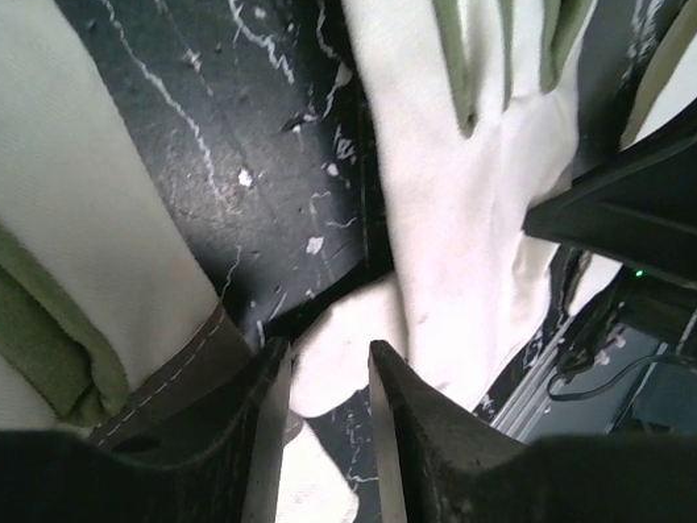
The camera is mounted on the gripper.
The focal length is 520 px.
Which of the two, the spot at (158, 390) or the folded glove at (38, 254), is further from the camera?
For the spot at (158, 390) versus the folded glove at (38, 254), the deeper object is the spot at (158, 390).
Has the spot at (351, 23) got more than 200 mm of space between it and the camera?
No.
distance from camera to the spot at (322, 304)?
The range from the camera to the spot at (322, 304) is 173 mm.
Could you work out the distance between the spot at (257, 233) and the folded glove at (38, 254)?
Taking depth into account, the spot at (257, 233) and the folded glove at (38, 254) are 55 mm apart.
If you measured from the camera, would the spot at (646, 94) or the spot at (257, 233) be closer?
For the spot at (646, 94) versus the spot at (257, 233), closer to the camera is the spot at (257, 233).
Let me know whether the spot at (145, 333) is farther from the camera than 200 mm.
No.
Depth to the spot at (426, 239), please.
The range from the camera to the spot at (426, 239) is 178 mm.
